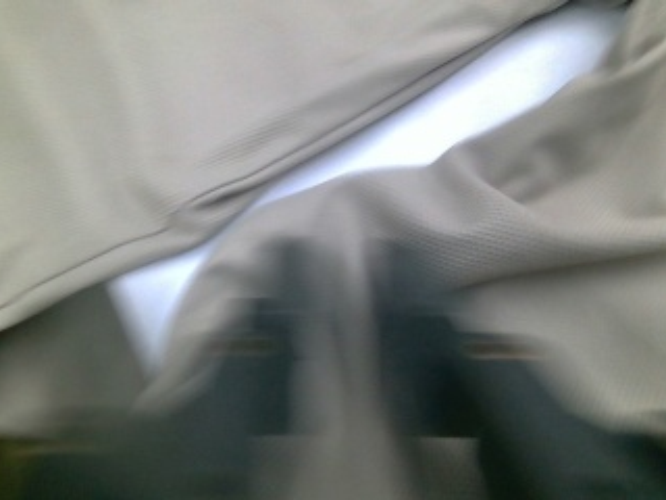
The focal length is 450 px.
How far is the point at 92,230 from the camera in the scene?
0.12 meters

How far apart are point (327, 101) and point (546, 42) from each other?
66mm

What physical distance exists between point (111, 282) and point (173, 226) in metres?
0.02

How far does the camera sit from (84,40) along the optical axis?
0.439 feet

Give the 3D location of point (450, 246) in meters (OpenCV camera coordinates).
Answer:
(0.025, -0.001, 0.100)

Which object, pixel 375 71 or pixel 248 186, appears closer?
pixel 248 186

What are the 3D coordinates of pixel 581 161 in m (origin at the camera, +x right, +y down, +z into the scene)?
(0.065, -0.023, 0.122)

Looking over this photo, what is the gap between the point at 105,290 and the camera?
0.329 feet

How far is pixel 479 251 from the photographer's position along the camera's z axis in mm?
101

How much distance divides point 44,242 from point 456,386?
113mm

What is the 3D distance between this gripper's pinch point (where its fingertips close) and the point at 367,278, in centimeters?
1.7

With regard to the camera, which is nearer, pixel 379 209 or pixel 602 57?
pixel 379 209

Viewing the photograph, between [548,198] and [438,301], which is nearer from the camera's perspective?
[438,301]

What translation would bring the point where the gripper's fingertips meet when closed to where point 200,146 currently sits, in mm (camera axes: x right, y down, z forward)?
(-39, -38, 15)

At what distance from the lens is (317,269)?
0.10 meters

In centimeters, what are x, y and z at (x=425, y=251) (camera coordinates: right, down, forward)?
(2.0, 0.0, 10.0)

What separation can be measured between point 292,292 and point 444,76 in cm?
8.9

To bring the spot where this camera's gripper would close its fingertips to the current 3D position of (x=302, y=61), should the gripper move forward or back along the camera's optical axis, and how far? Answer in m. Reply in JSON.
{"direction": "forward", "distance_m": 0.029}

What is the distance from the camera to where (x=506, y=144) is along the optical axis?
118 mm

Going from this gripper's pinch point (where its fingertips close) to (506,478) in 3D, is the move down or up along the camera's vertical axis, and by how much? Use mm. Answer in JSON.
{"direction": "down", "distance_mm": 18}

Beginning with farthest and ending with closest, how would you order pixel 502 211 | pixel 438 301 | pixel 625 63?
pixel 625 63
pixel 502 211
pixel 438 301

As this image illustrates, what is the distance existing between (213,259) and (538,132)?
0.09 metres

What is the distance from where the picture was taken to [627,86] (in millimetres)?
122

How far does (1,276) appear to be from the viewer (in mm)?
101

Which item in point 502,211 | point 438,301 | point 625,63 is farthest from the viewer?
point 625,63

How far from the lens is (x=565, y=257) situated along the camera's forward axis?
104 mm

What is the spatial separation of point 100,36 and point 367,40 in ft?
0.27
